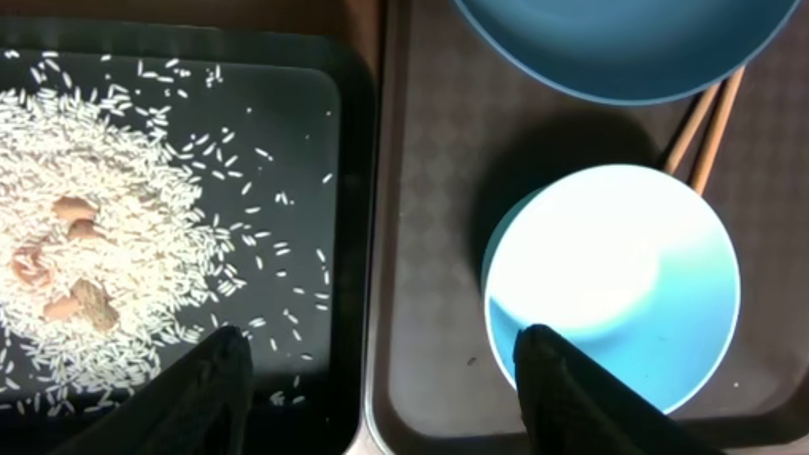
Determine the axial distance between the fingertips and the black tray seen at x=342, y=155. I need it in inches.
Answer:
6.1in.
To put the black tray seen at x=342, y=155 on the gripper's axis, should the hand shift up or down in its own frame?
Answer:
Down.
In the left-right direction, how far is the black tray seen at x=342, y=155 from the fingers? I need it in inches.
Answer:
0.7in left.
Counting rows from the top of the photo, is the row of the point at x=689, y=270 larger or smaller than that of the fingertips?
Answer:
Smaller.
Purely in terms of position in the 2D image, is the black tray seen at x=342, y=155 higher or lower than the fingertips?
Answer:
Higher.
